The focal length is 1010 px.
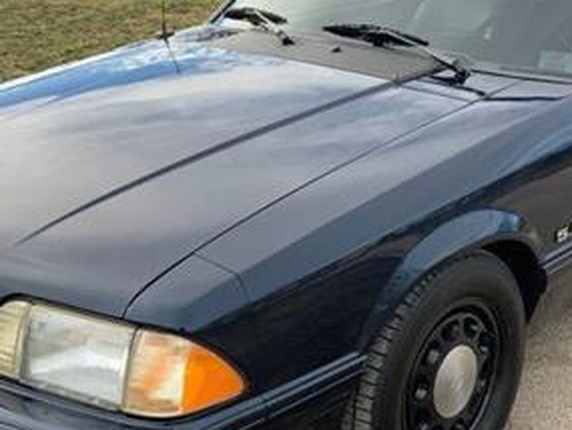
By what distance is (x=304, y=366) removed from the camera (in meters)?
2.16

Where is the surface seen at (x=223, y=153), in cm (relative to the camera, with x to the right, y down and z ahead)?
(-15, -15, 251)

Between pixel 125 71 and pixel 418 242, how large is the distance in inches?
52.6

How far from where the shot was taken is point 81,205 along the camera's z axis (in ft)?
7.48

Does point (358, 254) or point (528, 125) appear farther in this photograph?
point (528, 125)

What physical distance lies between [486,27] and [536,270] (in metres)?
0.86

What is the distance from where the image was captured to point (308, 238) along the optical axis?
215 centimetres

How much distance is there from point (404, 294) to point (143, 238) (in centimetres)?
62

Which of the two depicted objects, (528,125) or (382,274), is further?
(528,125)

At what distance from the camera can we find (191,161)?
2.47 m

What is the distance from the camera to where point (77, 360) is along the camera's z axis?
2048 millimetres

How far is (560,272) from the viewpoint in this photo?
2875mm

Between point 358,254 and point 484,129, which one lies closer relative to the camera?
point 358,254

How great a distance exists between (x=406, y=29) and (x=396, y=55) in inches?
8.0

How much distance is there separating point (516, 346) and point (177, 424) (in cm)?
113

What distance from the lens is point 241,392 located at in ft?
6.79

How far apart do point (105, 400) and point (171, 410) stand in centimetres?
14

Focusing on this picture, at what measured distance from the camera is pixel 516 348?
2.76 m

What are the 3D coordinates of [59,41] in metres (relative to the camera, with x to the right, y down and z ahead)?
(-2.08, -1.60, 9.42)

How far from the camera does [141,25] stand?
33.6ft

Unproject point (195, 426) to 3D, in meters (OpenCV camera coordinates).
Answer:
(-0.18, 0.42, 2.02)
